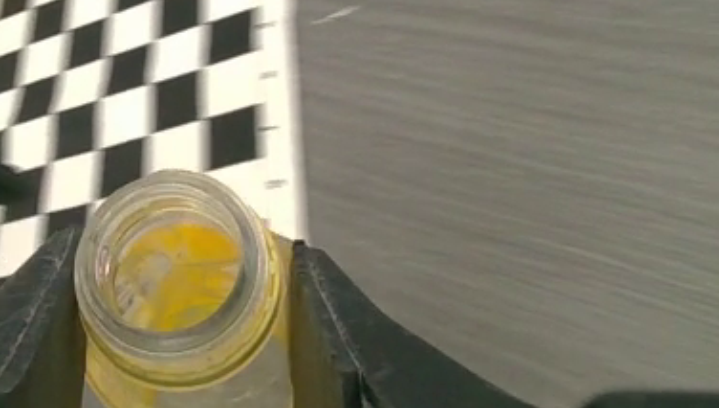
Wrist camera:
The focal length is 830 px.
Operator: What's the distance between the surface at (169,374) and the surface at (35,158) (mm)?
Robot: 412 mm
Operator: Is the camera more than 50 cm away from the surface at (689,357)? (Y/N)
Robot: N
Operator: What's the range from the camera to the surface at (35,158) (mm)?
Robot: 507 mm
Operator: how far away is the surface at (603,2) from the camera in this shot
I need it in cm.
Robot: 42.5 cm
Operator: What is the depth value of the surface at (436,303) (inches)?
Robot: 15.1 in
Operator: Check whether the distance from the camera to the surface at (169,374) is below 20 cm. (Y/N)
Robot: Y
